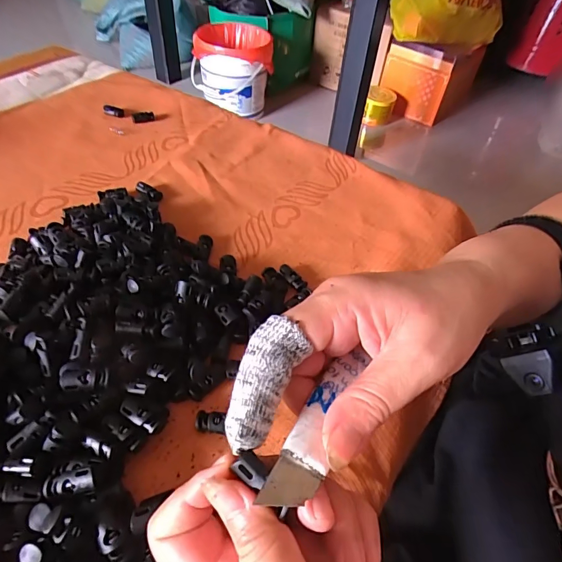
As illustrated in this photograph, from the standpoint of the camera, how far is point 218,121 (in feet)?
1.689

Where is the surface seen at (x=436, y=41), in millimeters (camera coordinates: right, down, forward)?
(581, -896, 1502)

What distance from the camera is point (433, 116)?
5.314 ft

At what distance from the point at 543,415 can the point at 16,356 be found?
1.063 ft

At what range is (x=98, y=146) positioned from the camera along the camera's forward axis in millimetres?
463

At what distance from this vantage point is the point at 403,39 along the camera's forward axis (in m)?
1.521

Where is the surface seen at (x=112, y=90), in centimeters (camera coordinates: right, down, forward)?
(-23.0, -26.0, 55.2)

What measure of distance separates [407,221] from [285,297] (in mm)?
167

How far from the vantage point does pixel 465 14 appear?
1.432m

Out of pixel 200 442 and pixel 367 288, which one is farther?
pixel 200 442

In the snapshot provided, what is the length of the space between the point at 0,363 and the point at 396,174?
1.843 metres

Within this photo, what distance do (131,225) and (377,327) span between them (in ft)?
0.842

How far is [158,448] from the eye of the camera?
0.804ft

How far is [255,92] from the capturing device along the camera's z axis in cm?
145.3

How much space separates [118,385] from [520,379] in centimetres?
25.6

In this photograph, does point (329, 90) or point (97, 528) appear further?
point (329, 90)

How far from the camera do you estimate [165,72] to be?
1598mm

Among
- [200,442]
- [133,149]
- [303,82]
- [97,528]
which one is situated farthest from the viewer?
[303,82]

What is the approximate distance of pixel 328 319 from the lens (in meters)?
0.170

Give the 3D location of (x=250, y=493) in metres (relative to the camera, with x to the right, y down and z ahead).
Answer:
(-0.011, 0.079, 0.150)

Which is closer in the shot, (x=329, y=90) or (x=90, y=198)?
(x=90, y=198)

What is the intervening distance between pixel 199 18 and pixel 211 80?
1.806 ft

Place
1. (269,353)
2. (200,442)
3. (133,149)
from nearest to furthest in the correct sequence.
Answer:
(269,353), (200,442), (133,149)
